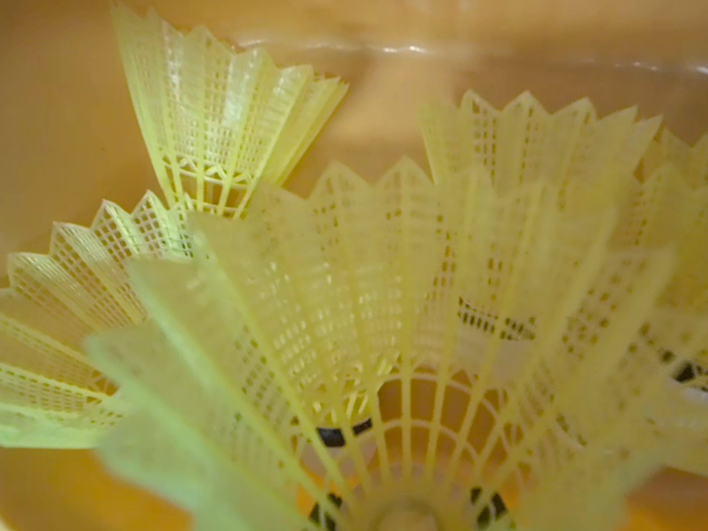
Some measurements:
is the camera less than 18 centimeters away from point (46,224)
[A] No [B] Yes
[B]
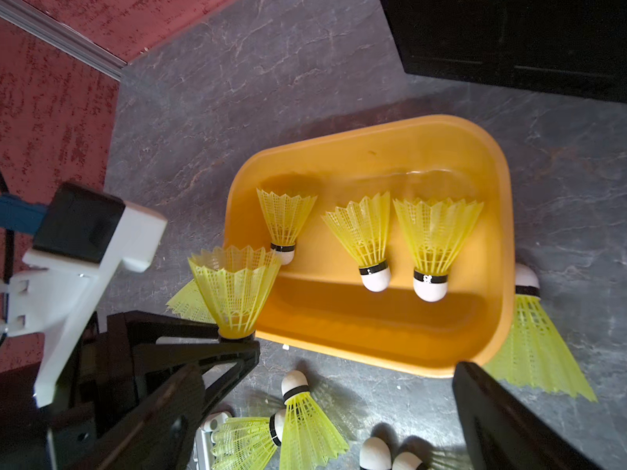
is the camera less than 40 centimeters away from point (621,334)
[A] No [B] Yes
[B]
